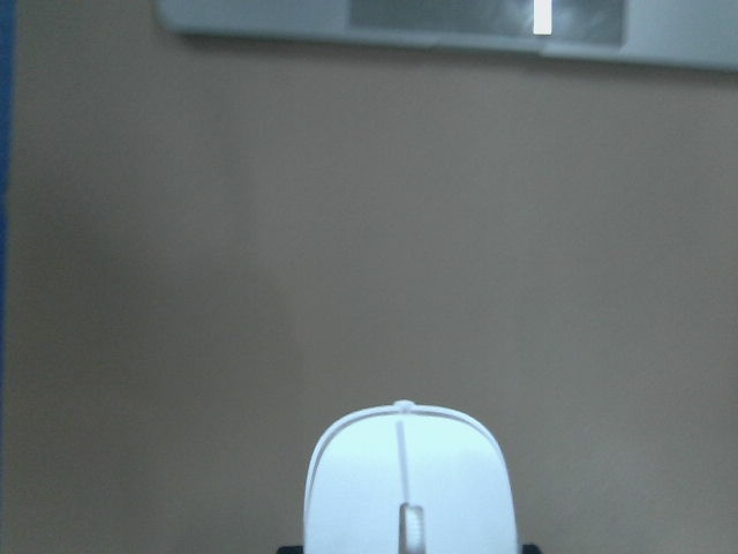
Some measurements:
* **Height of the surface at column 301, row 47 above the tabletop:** 0 cm
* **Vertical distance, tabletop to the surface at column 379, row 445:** 11 cm
